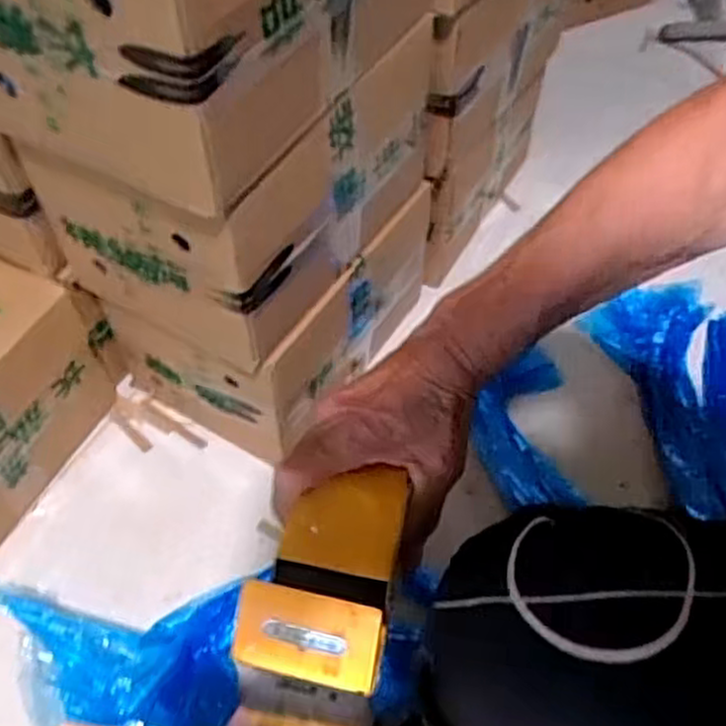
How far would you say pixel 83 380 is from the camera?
75.0cm

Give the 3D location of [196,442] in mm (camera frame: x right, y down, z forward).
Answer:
(-181, 86, 802)

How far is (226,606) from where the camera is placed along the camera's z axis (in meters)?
0.666

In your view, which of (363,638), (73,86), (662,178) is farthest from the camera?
(73,86)

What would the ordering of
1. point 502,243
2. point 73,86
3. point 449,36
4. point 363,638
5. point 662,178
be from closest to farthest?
1. point 363,638
2. point 662,178
3. point 73,86
4. point 449,36
5. point 502,243

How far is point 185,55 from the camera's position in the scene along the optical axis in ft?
1.307

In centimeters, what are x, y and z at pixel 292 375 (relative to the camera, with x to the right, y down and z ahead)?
(-6.6, 1.2, 70.0)

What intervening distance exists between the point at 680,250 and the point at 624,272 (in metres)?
0.029

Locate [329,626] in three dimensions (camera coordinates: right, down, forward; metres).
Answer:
(-0.014, 0.113, 0.314)

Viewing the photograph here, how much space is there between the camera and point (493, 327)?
40.2cm

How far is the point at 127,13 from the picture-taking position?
0.394 m

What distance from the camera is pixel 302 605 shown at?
0.319m

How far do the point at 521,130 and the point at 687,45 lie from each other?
0.479m

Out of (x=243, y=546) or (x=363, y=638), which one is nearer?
(x=363, y=638)

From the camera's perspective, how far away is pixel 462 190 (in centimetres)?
87.2

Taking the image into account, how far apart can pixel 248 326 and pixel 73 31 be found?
0.241m

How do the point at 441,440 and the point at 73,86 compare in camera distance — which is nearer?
the point at 441,440

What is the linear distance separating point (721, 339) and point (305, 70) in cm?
60.1

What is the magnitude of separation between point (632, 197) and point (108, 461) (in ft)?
1.971

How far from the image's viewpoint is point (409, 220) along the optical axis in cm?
78.6

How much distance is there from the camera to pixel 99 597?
690 millimetres

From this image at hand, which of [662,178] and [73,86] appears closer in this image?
[662,178]

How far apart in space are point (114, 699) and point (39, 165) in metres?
0.431
